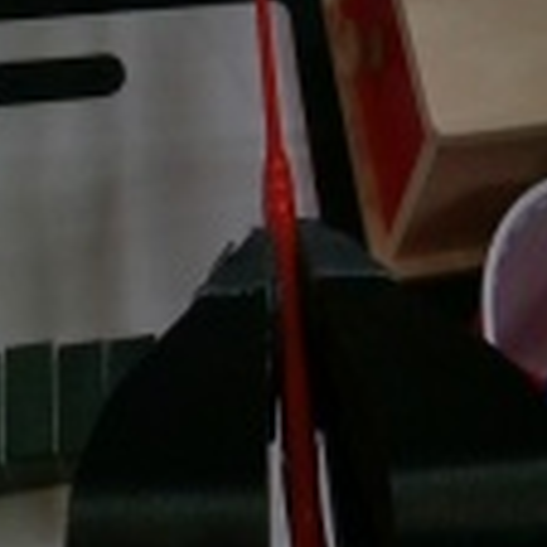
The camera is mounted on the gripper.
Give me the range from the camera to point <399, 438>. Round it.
I'd say 3 inches.

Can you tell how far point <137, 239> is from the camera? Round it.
About 15 inches from the camera.

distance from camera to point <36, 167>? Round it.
That's 15 inches.

